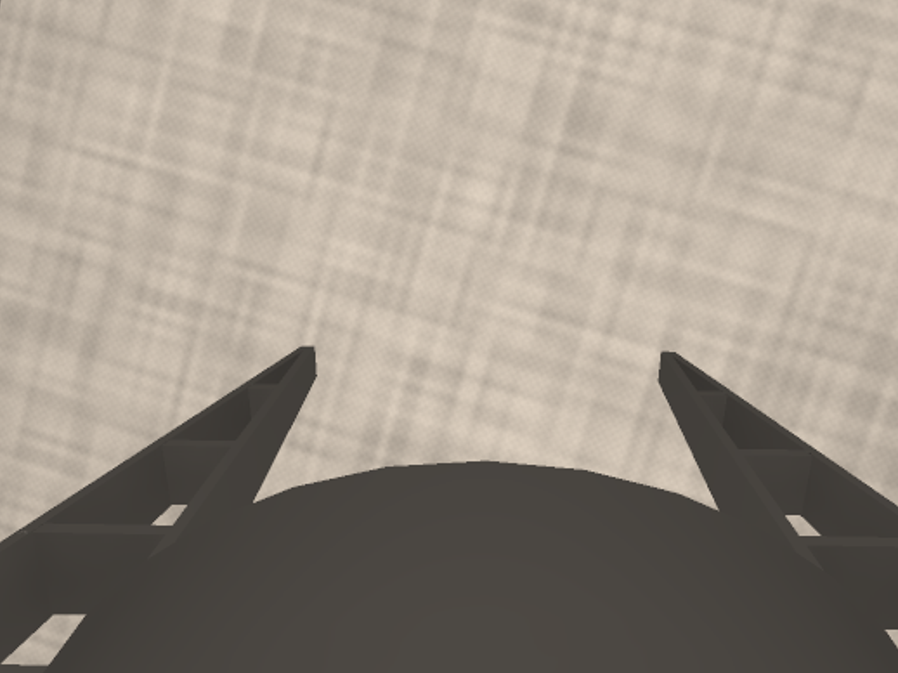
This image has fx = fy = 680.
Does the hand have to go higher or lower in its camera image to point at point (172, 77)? up
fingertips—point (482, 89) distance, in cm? 8.8
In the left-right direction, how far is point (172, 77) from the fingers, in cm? left by 10.0
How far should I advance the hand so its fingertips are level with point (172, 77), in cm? 7.0
